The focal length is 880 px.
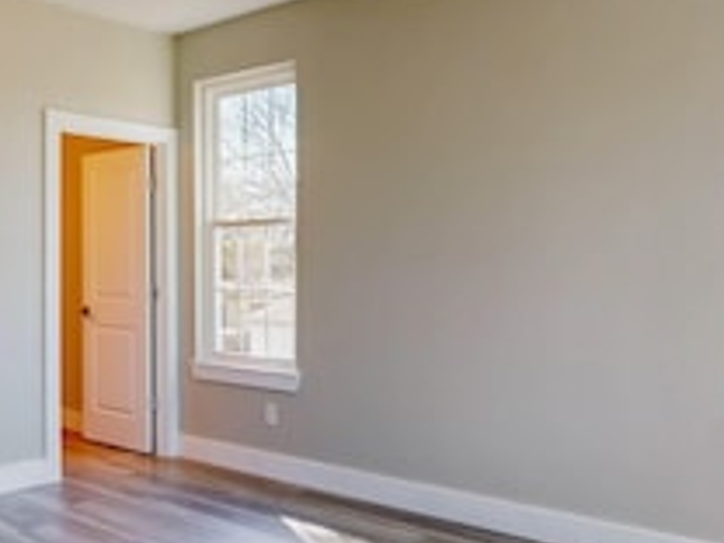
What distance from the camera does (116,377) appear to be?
577 cm

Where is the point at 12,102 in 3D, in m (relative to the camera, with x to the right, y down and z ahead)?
(-1.89, -0.91, 4.61)

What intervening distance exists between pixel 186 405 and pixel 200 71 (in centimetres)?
207

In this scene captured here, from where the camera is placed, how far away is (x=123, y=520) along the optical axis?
410 cm

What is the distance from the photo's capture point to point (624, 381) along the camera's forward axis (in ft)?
11.9

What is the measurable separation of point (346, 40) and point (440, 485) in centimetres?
232

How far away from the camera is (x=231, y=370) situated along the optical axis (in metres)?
5.15

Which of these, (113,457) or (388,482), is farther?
(113,457)

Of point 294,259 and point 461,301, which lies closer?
point 461,301

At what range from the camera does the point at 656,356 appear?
352 cm

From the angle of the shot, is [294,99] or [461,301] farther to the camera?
[294,99]

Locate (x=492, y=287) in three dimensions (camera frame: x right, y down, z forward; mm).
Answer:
(585, 71, 4044)

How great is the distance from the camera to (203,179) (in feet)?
17.6

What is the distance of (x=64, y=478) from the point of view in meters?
4.85

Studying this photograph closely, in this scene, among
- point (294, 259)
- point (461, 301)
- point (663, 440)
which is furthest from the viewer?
point (294, 259)

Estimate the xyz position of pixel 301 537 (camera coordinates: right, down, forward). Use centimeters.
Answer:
(-28, 118, 387)

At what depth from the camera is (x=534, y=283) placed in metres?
3.89

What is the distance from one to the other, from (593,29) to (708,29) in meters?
0.47

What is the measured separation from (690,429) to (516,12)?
1922 mm

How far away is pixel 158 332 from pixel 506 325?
2.44m

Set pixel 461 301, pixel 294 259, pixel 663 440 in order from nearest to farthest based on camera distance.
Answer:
pixel 663 440 → pixel 461 301 → pixel 294 259

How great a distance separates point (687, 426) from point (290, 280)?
2.31 meters

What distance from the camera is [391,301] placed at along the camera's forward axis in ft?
14.5
